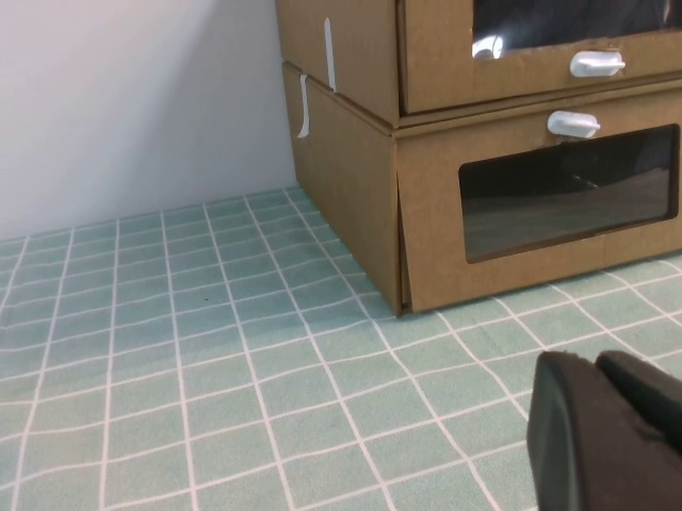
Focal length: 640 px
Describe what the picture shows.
A brown cardboard-like cabinet with dark window panels and white handles stands on a pale green surface with a white grid, in front of a plain pale wall, with part of a dark gripper at the lower right.
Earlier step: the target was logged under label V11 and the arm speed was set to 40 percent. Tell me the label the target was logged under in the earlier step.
The target was logged under label V11.
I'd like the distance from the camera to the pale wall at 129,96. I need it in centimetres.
62.7 cm.
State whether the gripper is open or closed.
The gripper looks closed, with its dark fingers close together at the lower right.
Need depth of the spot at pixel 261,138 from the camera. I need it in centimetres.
68.2 cm.
